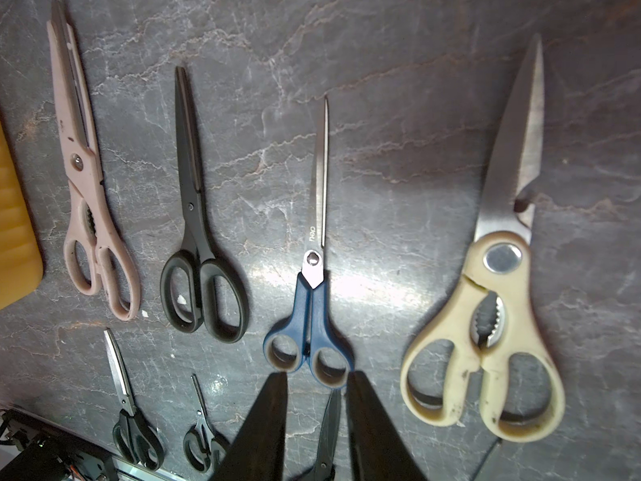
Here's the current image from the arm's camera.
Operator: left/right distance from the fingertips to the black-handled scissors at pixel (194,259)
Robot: Left: 8.6 cm
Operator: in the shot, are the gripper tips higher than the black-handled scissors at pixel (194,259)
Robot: No
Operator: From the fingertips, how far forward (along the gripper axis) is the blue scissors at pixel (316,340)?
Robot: Around 7.1 cm
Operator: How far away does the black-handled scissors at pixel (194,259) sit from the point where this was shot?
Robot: Around 19.5 cm
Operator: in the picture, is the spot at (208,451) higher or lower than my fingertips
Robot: Lower
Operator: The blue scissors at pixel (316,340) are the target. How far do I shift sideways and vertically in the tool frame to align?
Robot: Right: 0.1 cm; down: 5.3 cm
